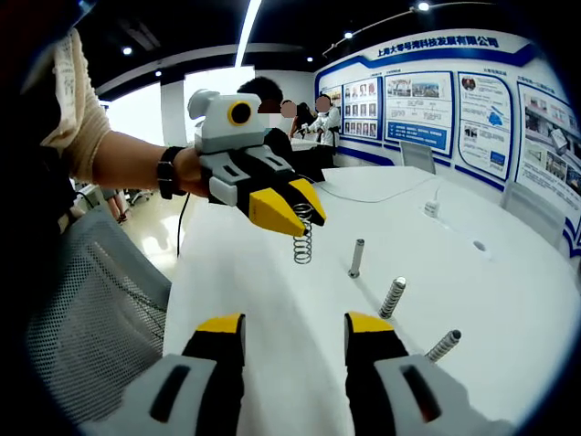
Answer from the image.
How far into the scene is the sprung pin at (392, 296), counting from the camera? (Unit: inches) That's 6.8 in.
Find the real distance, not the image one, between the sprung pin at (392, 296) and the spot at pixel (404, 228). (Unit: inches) Somewhere around 9.4 in.
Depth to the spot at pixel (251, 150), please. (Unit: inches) Somewhere near 8.0 in.
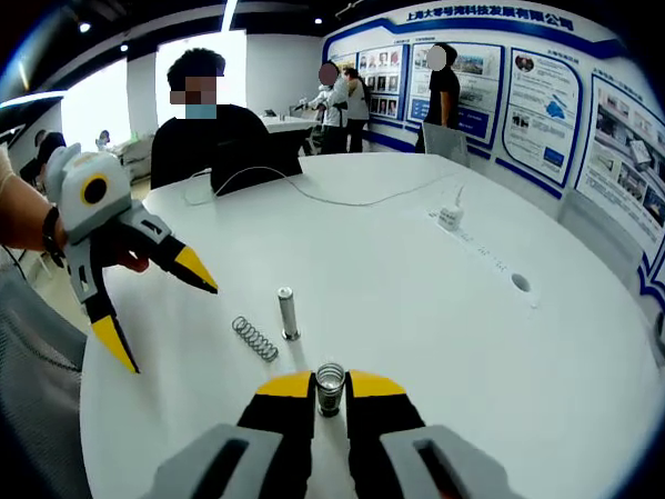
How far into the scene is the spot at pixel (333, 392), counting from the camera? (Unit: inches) That's 4.5 in.
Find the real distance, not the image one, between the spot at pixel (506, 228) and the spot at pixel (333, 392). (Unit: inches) Somewhere around 20.2 in.
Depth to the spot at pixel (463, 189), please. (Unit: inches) Somewhere near 23.4 in.
